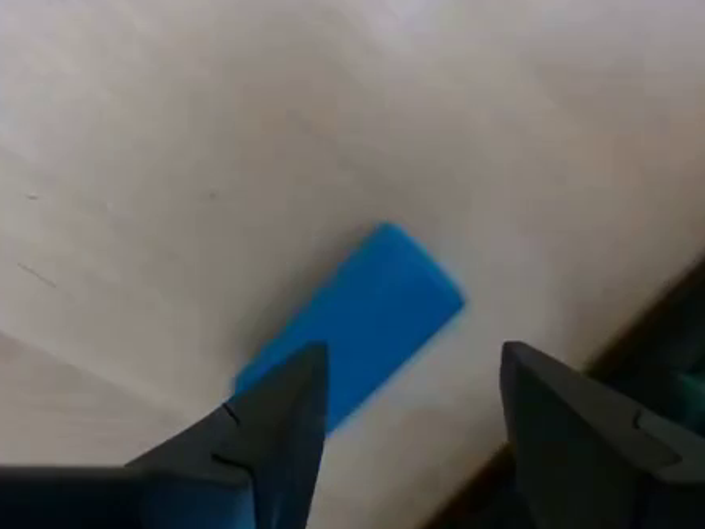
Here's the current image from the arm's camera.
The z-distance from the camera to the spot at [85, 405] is 6 inches.
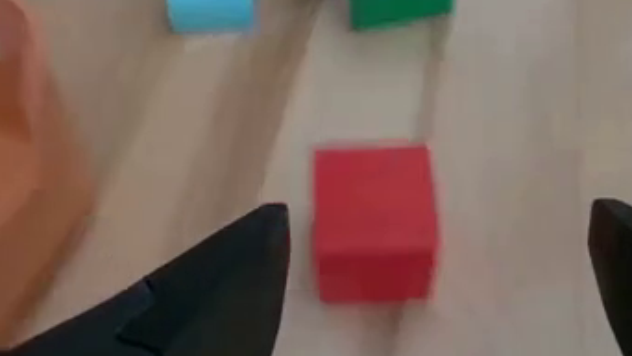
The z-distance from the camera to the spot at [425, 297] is 6 inches.
